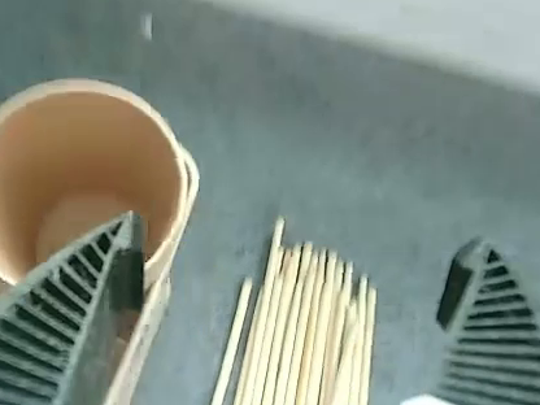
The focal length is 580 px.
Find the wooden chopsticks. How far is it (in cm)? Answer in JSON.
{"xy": [308, 338], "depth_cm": 35.4}
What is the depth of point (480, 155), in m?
0.426
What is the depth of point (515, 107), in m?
0.448
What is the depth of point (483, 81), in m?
0.457
